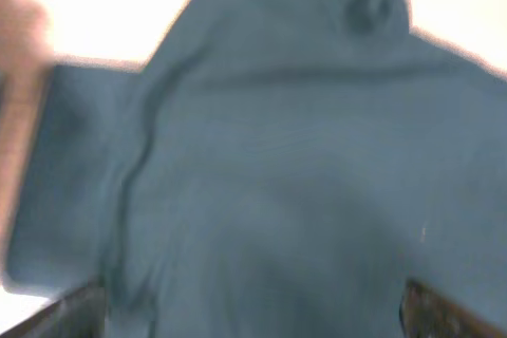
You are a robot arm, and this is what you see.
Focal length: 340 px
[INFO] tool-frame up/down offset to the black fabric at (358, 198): down by 8.5 cm
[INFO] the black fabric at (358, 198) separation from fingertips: 23.7 cm
